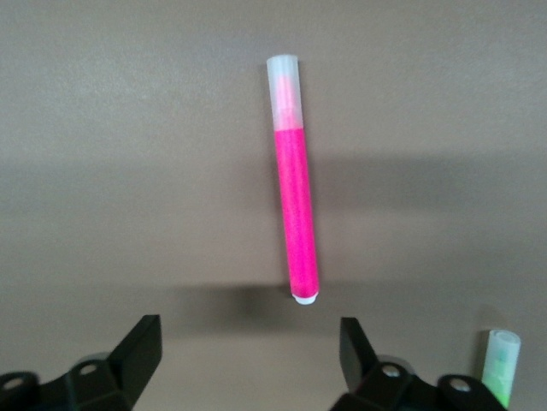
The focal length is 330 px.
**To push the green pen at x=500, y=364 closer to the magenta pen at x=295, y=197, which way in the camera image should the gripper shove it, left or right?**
Left

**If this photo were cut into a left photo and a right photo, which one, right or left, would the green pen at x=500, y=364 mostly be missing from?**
Left

